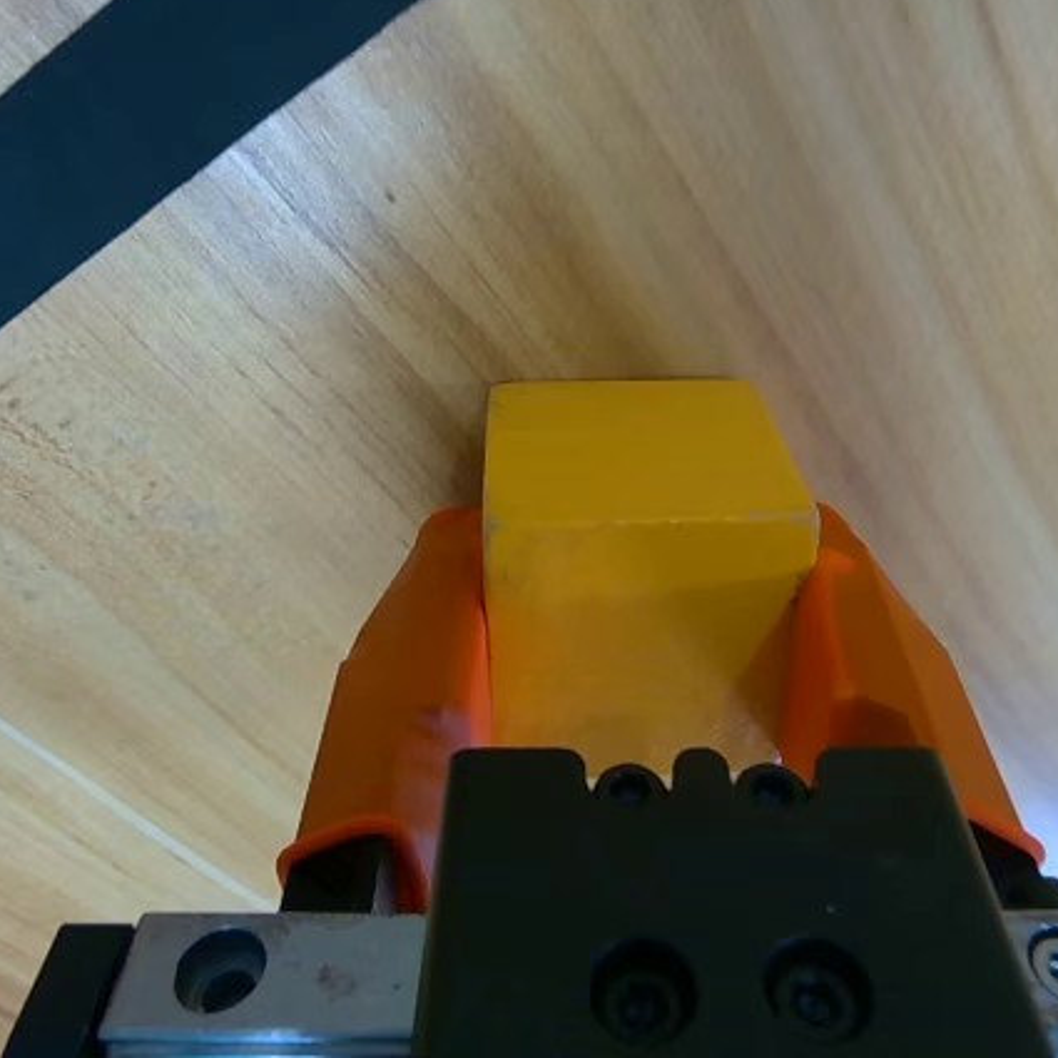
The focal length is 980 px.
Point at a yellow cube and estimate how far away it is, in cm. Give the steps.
Location: (648, 504)
Endpoints: (486, 577), (802, 577)
Apparent size = 802 − 486 = 316 px
Real size ≈ 3.7 cm
Depth = focal length × real size ÷ apparent size = 980 × 3.7 ÷ 316 = 11.5 cm
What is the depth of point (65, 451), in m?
0.14
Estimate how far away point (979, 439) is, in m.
0.15
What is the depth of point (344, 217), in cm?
12.7
